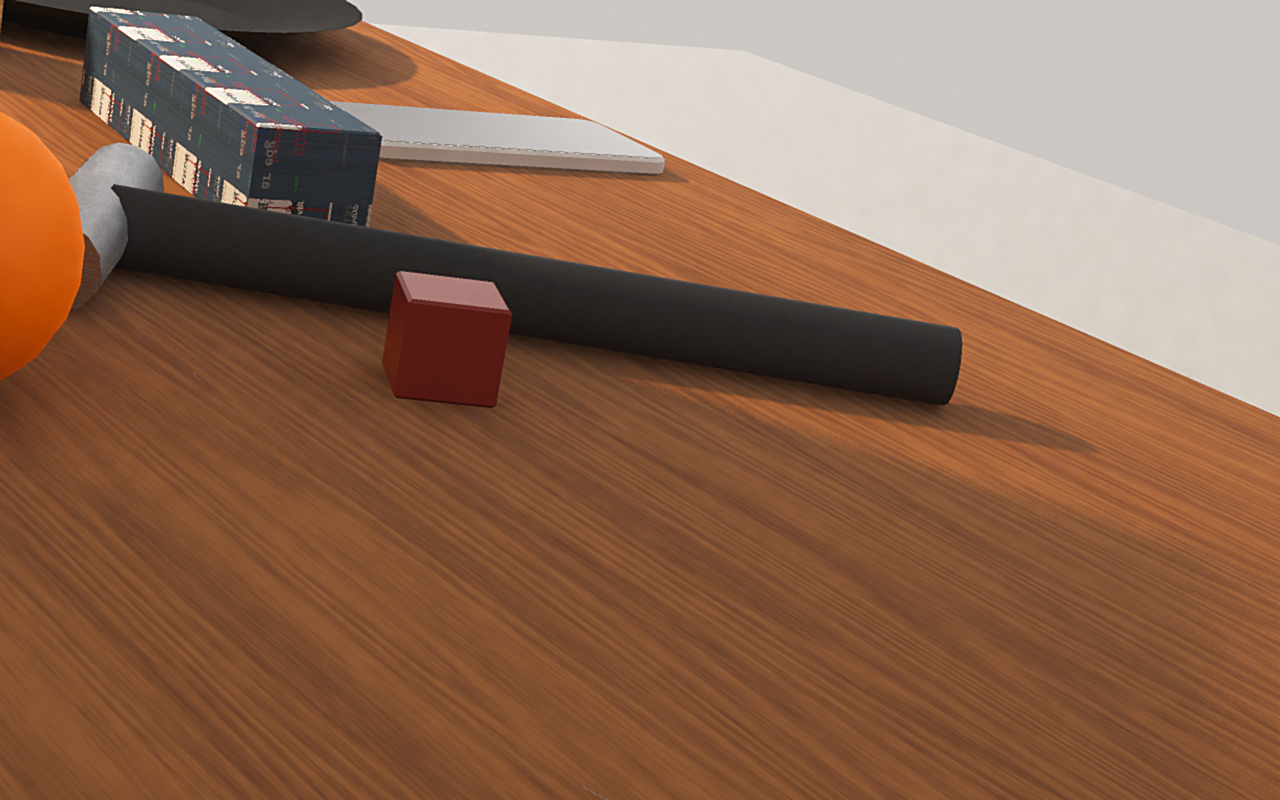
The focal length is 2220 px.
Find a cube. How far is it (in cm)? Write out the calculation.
Location: (446, 340)
Opposite edges: (439, 402), (454, 278)
Size in the image = √((454 − 439)² + (402 − 278)²) = 125 px
Physical size ≈ 3.6 cm
Distance = focal length × physical size / size in the image = 2220 × 3.6 / 125 = 63.9 cm
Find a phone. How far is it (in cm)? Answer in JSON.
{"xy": [503, 140], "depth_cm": 93.8}
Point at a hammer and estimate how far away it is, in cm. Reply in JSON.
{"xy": [524, 282], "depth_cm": 67.7}
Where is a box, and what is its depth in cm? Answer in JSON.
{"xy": [226, 118], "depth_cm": 75.4}
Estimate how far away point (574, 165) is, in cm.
94.1
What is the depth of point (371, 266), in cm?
67.2
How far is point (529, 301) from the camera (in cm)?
67.7
